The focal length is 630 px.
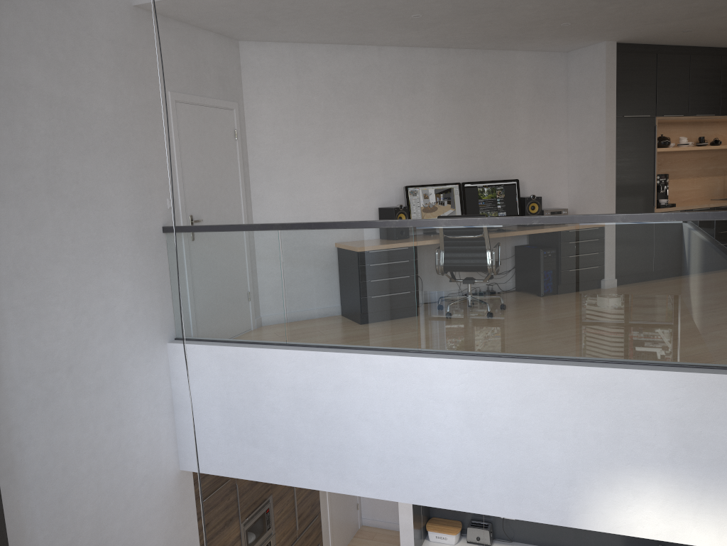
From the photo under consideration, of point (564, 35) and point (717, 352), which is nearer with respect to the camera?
point (717, 352)

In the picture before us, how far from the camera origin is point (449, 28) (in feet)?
19.0

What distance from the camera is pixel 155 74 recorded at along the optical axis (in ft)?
15.7

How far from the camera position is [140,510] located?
4.64 m

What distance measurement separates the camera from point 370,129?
6444mm

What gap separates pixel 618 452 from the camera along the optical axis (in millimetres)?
3777

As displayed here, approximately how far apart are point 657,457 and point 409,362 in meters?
1.58

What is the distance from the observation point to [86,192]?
163 inches

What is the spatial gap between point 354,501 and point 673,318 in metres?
5.92

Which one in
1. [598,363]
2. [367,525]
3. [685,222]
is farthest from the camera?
[367,525]

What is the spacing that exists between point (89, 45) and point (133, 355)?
214 centimetres

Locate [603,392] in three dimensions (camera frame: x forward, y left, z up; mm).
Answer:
(3753, -1428, -709)

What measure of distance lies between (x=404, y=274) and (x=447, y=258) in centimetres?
32

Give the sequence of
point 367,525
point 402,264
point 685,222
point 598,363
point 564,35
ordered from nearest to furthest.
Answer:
point 685,222 < point 598,363 < point 402,264 < point 564,35 < point 367,525

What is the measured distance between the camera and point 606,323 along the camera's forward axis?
3.78 m

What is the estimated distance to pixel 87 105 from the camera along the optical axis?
4.16m

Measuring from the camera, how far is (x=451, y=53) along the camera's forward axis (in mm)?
6711

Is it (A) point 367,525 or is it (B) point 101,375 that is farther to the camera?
(A) point 367,525

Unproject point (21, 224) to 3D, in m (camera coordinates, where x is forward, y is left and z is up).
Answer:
(3.70, 2.01, 0.29)

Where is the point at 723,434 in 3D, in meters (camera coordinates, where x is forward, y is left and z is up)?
(3.55, -2.03, -0.91)

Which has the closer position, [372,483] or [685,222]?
[685,222]

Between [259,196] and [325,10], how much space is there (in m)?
1.87

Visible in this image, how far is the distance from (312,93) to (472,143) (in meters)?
1.91
